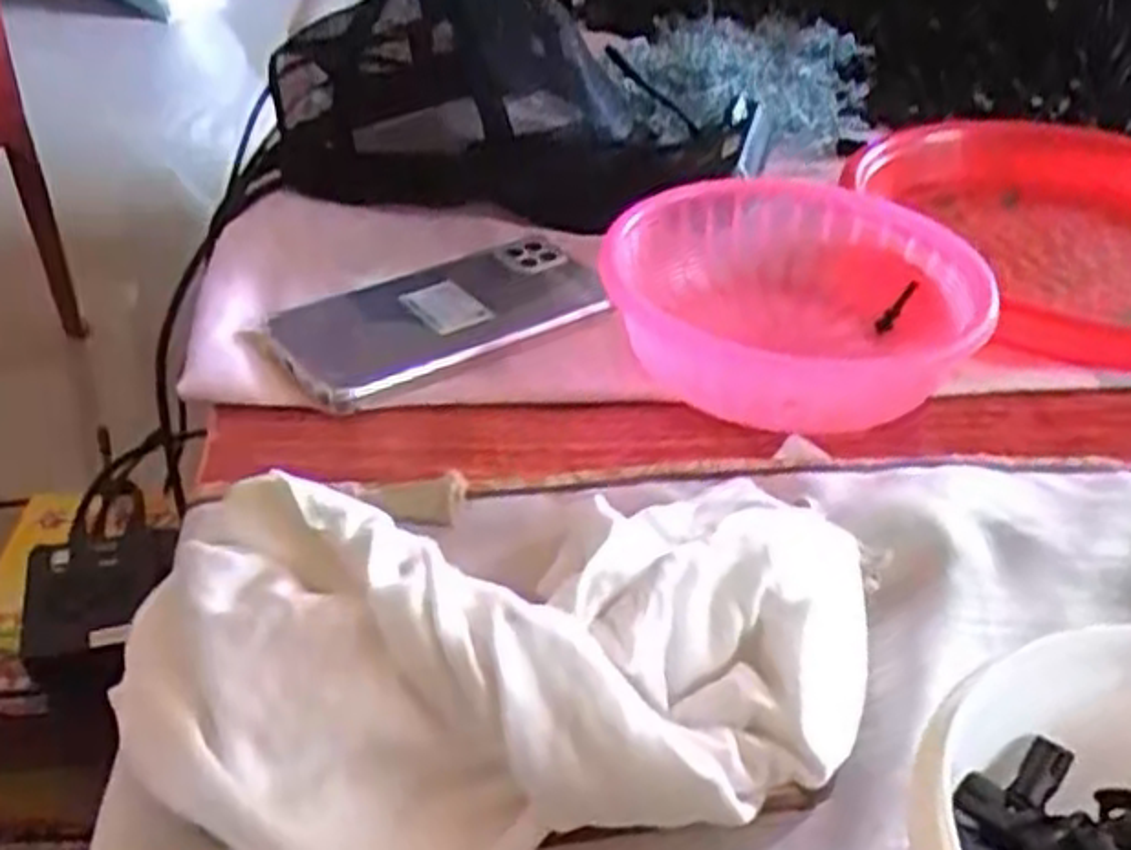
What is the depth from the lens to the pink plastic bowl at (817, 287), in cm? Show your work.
Opposite edges: (606, 294), (999, 294)
Physical size across the line of sight ≈ 18.9 cm
Size in pixels = 999 - 606 = 393 px
Focal length ≈ 1130 px
Distance from the camera = focal length * physical size / size in pixels = 1130 * 18.9 / 393 = 54.3 cm
